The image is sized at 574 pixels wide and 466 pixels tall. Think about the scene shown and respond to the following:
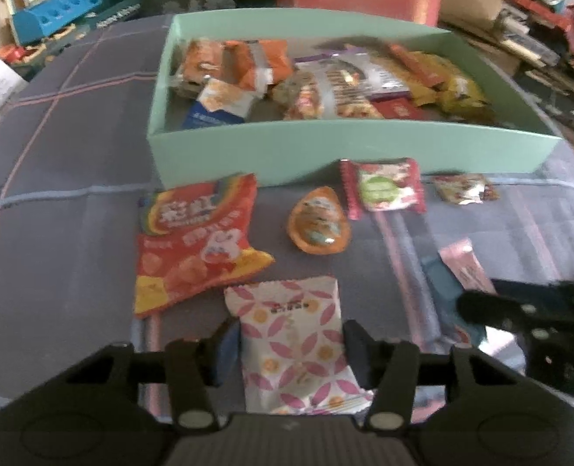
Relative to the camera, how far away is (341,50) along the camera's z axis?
36.6 cm

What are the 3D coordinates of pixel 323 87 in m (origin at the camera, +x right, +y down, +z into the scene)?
(0.027, -0.107, 0.220)

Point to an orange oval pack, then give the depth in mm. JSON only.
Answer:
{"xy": [319, 223], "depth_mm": 198}

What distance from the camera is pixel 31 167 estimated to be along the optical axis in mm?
227

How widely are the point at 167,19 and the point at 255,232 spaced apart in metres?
0.45

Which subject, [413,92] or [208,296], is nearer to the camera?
[208,296]

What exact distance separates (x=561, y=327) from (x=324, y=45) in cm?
39.5

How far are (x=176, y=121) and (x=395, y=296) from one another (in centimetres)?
22.3

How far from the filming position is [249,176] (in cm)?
21.2

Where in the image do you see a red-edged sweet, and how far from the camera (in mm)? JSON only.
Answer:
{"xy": [383, 186], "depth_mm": 222}

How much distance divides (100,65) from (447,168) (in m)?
0.42

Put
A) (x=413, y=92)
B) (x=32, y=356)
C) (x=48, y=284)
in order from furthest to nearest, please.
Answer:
(x=413, y=92) → (x=48, y=284) → (x=32, y=356)

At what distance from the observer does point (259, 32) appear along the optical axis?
337mm

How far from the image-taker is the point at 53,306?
163mm

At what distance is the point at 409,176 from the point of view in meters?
0.23

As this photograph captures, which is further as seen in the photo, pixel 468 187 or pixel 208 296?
pixel 468 187

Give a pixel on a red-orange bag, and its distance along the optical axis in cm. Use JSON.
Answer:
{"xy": [195, 242], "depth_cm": 18.0}

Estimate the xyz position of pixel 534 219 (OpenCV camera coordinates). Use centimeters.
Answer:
(24.0, -1.6, 24.8)

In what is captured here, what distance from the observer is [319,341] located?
0.15 metres

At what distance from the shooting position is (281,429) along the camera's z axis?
0.06 metres
